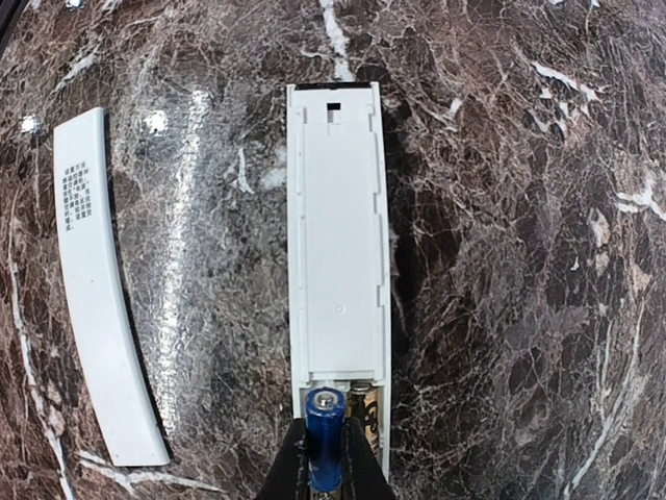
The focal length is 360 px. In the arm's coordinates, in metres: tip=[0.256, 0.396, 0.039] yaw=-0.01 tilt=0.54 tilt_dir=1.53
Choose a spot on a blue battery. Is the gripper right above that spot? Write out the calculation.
Blue battery: at (324, 439)
Spot straight below the gripper: (324, 431)
Gap right in the image: about 0.000 m
Gap up in the image: about 0.003 m
Image right, in the arm's axes = (cos(yaw), sin(yaw)) = (cos(-0.01), sin(-0.01)) = (1.000, -0.010)
Image up, in the arm's axes = (-sin(yaw), cos(yaw)) = (0.010, 1.000)
Move = gap right * image right + gap up * image up = 0.000 * (1.000, -0.010) + 0.003 * (0.010, 1.000) = (0.000, 0.003) m
New position = tip + move = (0.256, 0.396) + (0.000, 0.003) = (0.256, 0.399) m
Length of the move = sqrt(0.000^2 + 0.003^2) = 0.003 m
Lined up (within 0.02 m)? 0.003 < 0.02, so yes
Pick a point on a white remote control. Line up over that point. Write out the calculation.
White remote control: at (338, 240)
Spot straight below the gripper: (324, 431)
Gap right in the image: about 0.004 m
Gap up in the image: about 0.056 m
Image right, in the arm's axes = (cos(yaw), sin(yaw)) = (cos(-0.01), sin(-0.01)) = (1.000, -0.010)
Image up, in the arm's axes = (-sin(yaw), cos(yaw)) = (0.010, 1.000)
Move = gap right * image right + gap up * image up = 0.004 * (1.000, -0.010) + 0.056 * (0.010, 1.000) = (0.005, 0.056) m
New position = tip + move = (0.256, 0.396) + (0.005, 0.056) = (0.261, 0.452) m
Length of the move = sqrt(0.005^2 + 0.056^2) = 0.056 m
Lined up before moving (within 0.02 m)? 0.056 >= 0.02, so no
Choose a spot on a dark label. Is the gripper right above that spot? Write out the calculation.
Dark label: at (77, 195)
Spot straight below the gripper: (324, 431)
Gap right in the image: about -0.100 m
Gap up in the image: about 0.078 m
Image right, in the arm's axes = (cos(yaw), sin(yaw)) = (cos(-0.01), sin(-0.01)) = (1.000, -0.010)
Image up, in the arm's axes = (-sin(yaw), cos(yaw)) = (0.010, 1.000)
Move = gap right * image right + gap up * image up = -0.100 * (1.000, -0.010) + 0.078 * (0.010, 1.000) = (-0.099, 0.079) m
New position = tip + move = (0.256, 0.396) + (-0.099, 0.079) = (0.157, 0.475) m
Length of the move = sqrt((-0.099)^2 + 0.079^2) = 0.127 m
Lined up (within 0.02 m)? 0.127 >= 0.02, so no
